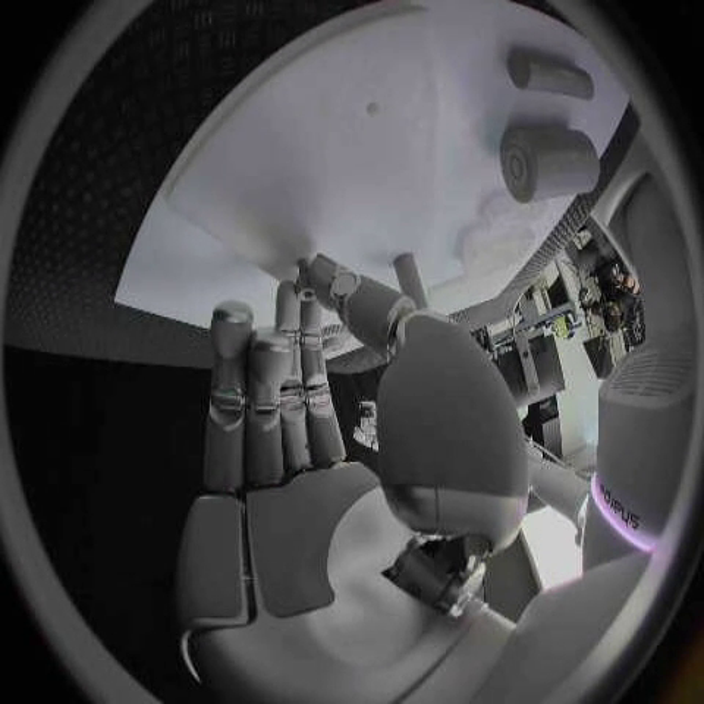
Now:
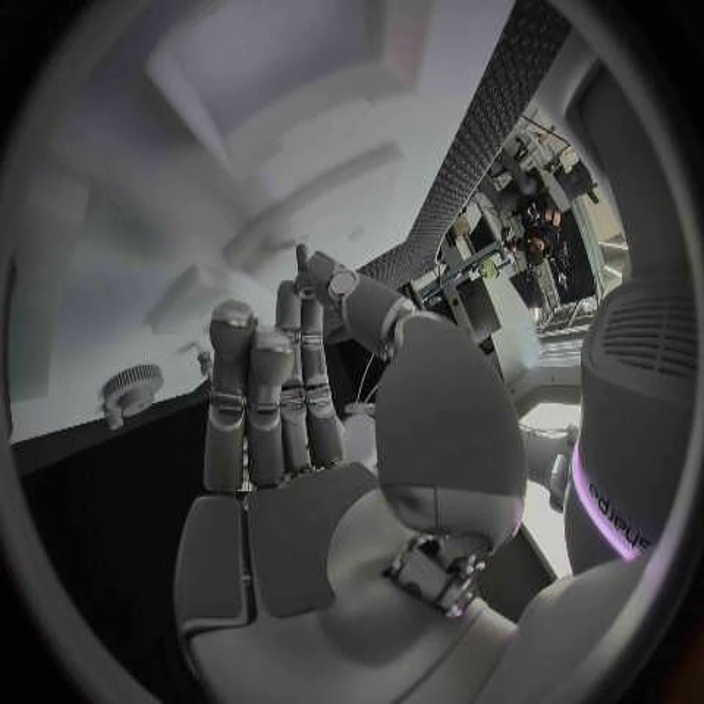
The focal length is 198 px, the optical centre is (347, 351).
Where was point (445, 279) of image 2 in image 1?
[518, 330]
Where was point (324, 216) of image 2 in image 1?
[470, 284]
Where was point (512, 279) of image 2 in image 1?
[585, 344]
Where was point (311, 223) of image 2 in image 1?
[465, 286]
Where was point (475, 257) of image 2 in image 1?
[550, 314]
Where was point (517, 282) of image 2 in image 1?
[589, 348]
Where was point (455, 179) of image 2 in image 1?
[532, 266]
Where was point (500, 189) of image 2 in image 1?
[581, 247]
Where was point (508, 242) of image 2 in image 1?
[584, 304]
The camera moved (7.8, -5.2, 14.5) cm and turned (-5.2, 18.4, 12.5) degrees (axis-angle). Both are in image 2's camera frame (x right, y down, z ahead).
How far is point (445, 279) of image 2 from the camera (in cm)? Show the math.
Match in image 1: (518, 330)
Lens distortion: too large to triangulate
Estimated depth ≈ 105.1 cm
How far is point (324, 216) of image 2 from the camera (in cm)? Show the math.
Match in image 1: (470, 284)
Lens distortion: too large to triangulate
Estimated depth ≈ 11.1 cm
